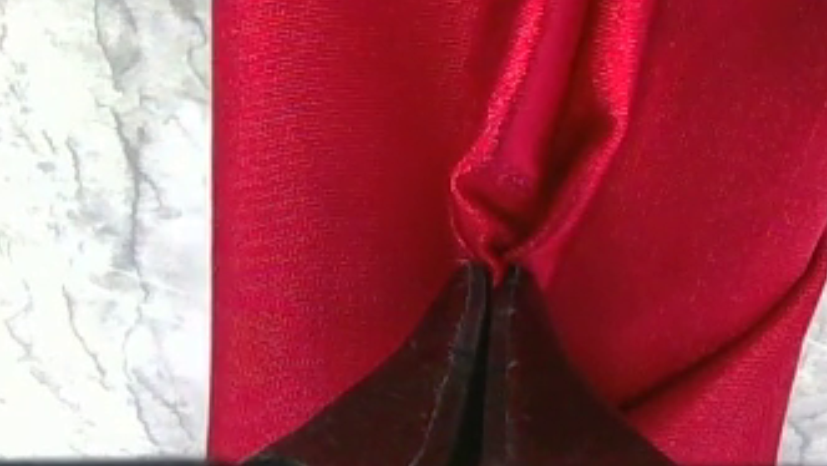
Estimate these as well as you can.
Suppose you drive the end effector forward by 3 centimetres. Would you still come up short of the cloth at 516,38? Write 1 for yes and 0 for no. -> 0
